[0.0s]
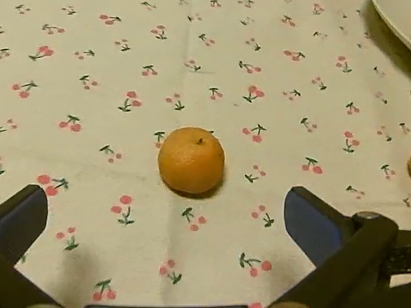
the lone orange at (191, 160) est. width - 3.6 centimetres
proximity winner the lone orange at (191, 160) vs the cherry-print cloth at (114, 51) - the lone orange
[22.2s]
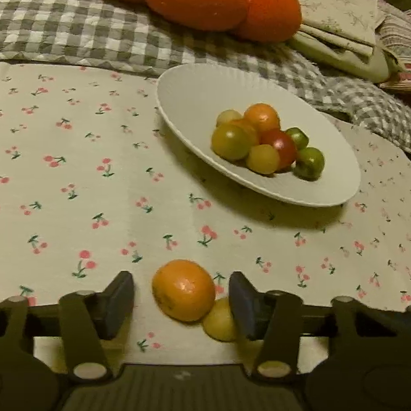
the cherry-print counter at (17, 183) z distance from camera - 19.6 centimetres
